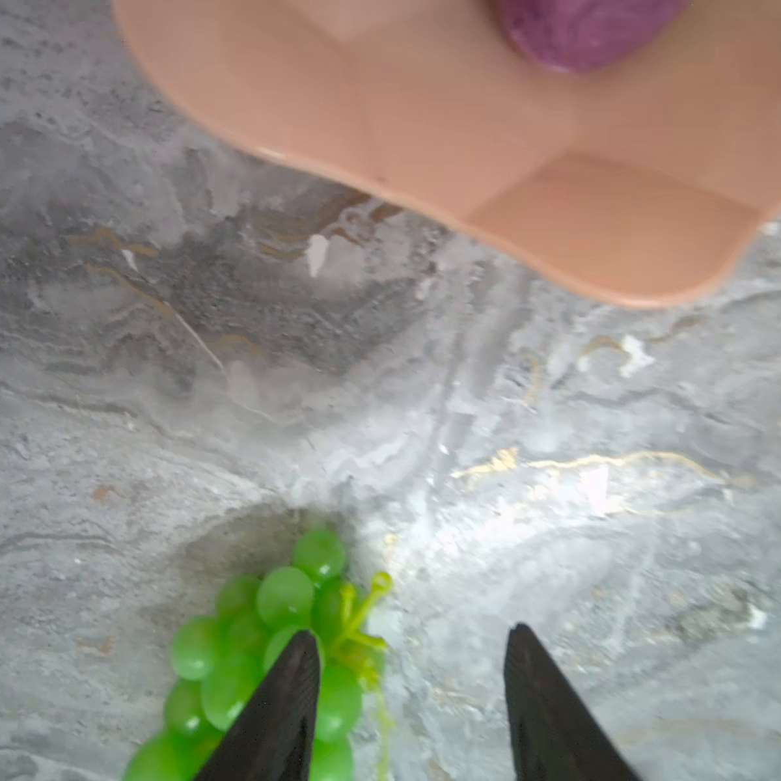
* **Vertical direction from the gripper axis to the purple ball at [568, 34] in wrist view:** Up
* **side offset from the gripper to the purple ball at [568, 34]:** 1.6 in to the right
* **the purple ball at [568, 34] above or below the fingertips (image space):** Above
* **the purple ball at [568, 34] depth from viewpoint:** 4.2 in
